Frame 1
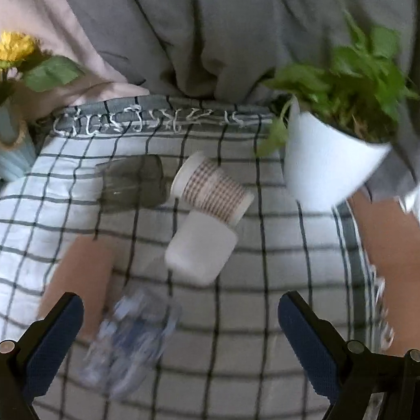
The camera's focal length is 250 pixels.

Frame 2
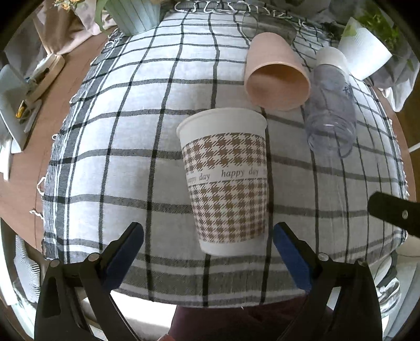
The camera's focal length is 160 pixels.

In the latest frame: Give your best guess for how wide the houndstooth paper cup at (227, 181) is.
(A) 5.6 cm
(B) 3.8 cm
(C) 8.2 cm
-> A
